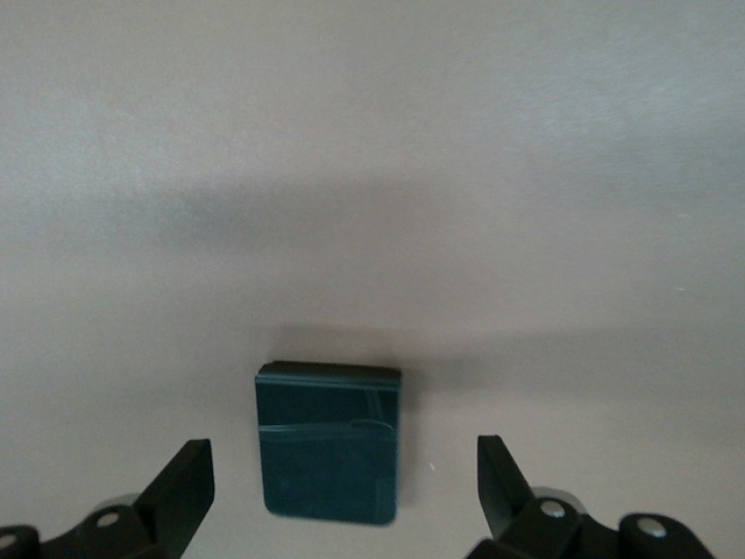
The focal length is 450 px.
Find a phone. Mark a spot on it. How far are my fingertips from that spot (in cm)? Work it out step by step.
Where the fingertips would meet: at (345, 445), depth ≈ 16.4 cm
Phone: at (330, 444), depth ≈ 22.4 cm
Forward = object depth - fingertip depth = 22.4 - 16.4 = 6.0 cm
Right of the fingertips ≈ -1.2 cm
Down from the fingertips ≈ 2.1 cm
Total distance = √(forward² + right² + down²) = √(6.0² + (-1.2)² + 2.1²) = 6.5 cm
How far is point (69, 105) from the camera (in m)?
0.210
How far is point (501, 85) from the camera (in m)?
0.187
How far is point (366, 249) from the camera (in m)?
0.212
